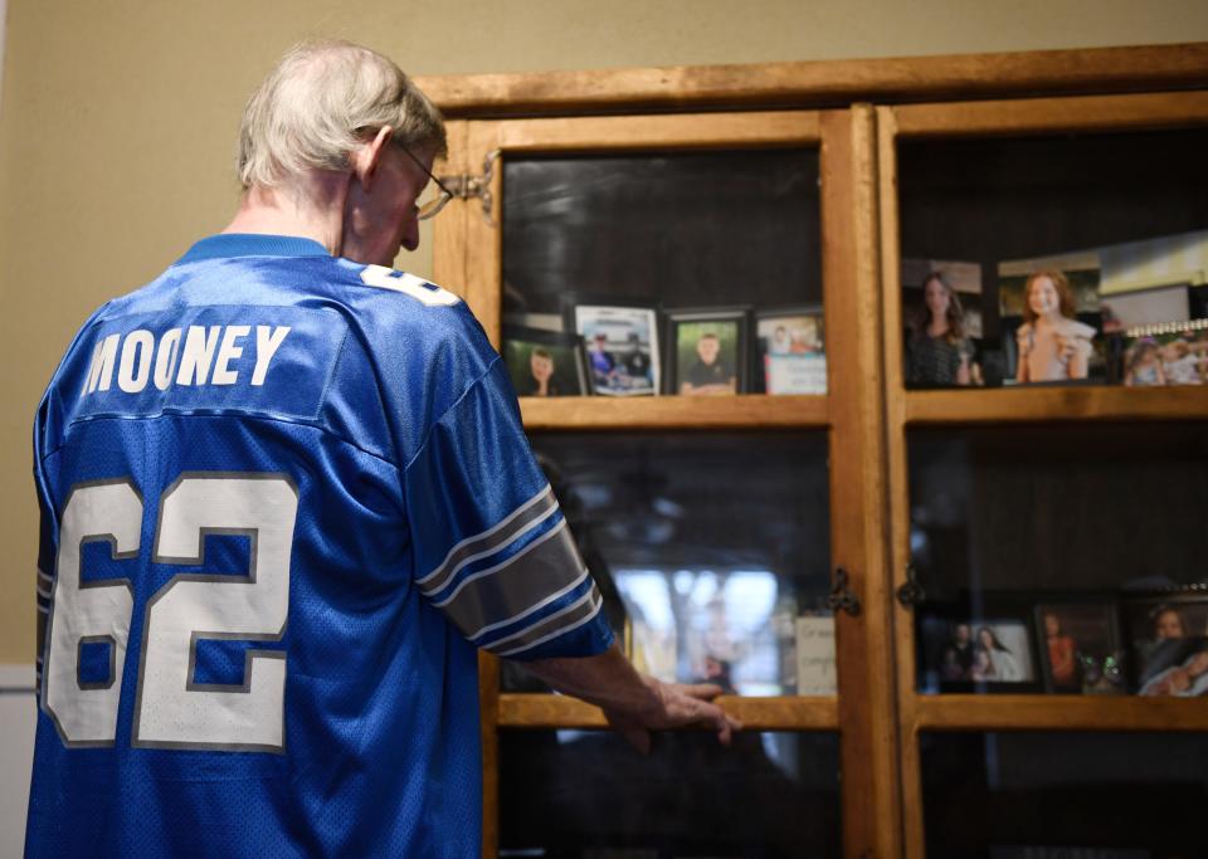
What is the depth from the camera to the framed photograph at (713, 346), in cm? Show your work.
Edges: (708, 310), (708, 394)
Real size across the line of sight: about 14.6 cm
Apparent size = 394 - 310 = 84 px
Focal length: about 1280 px
Depth = focal length * real size / apparent size = 1280 * 14.6 / 84 = 222.5 cm
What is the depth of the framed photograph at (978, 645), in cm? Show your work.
Edges: (917, 645), (1033, 645)
Real size across the line of sight: about 19.2 cm
Apparent size = 1033 - 917 = 116 px
Depth = focal length * real size / apparent size = 1280 * 19.2 / 116 = 211.9 cm
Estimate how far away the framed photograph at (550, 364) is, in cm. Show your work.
Edges: (503, 359), (583, 359)
Real size across the line of sight: about 14.0 cm
Apparent size = 583 - 503 = 80 px
Depth = focal length * real size / apparent size = 1280 * 14.0 / 80 = 224.0 cm
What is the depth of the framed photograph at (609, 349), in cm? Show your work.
Edges: (614, 304), (614, 396)
Real size across the line of sight: about 16.2 cm
Apparent size = 396 - 304 = 92 px
Depth = focal length * real size / apparent size = 1280 * 16.2 / 92 = 225.4 cm
